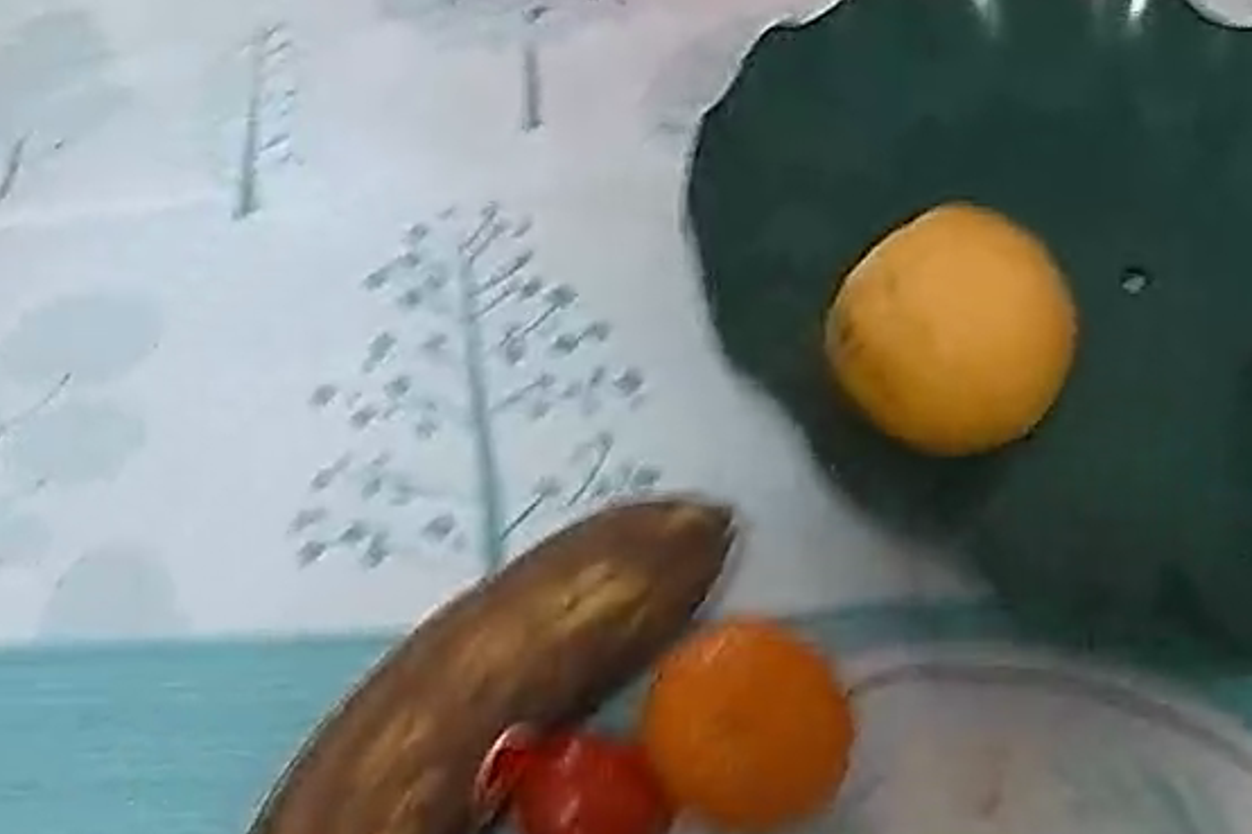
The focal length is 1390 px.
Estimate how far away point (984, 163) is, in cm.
36.3
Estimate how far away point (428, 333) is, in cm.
34.0
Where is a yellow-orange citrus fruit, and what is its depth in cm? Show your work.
Location: (952, 324)
Opposite edges: (871, 249), (1040, 419)
Size in pixels = sqrt((1040 - 871)^2 + (419 - 249)^2) = 240 px
True size ≈ 5.1 cm
Distance = focal length * true size / size in pixels = 1390 * 5.1 / 240 = 29.5 cm
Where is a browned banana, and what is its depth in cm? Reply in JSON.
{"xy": [457, 787], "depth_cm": 24.5}
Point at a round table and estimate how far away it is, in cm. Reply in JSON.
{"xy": [73, 109], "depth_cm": 39.2}
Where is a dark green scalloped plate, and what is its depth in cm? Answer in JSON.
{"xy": [1090, 109], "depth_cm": 37.6}
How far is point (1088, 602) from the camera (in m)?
0.275
